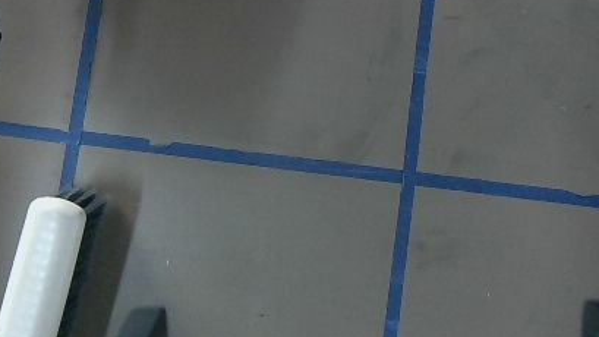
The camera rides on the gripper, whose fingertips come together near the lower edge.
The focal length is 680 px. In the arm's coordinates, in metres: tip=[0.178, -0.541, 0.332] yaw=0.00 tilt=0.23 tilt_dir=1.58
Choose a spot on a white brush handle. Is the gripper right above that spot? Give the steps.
White brush handle: pixel (49, 245)
Where the gripper would land: (342, 217)
Error right in the image ≈ -0.188 m
Error up in the image ≈ -0.009 m
Image right, in the arm's axes = (cos(yaw), sin(yaw)) = (cos(0.00), sin(0.00)) = (1.000, 0.000)
Image up, in the arm's axes = (-sin(yaw), cos(yaw)) = (0.000, 1.000)
Move = error right × image right + error up × image up = -0.188 × (1.000, 0.000) + (-0.009) × (0.000, 1.000) = (-0.188, -0.009) m
Goal = tip + move = (0.178, -0.541) + (-0.188, -0.009) = (-0.010, -0.550) m
Length of the move = √((-0.188)² + (-0.009)²) = 0.188 m
Lined up (within 0.02 m)? 0.188 ≥ 0.02, so no
